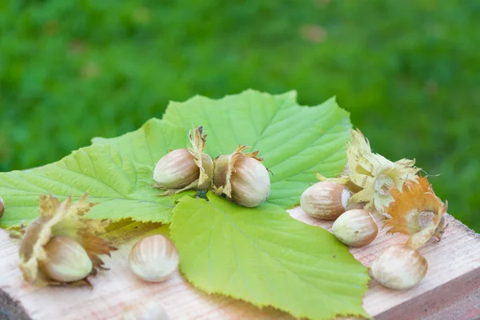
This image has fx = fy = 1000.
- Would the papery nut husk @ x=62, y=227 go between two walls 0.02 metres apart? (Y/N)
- N.
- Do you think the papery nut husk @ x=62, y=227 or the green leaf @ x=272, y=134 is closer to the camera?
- The papery nut husk.
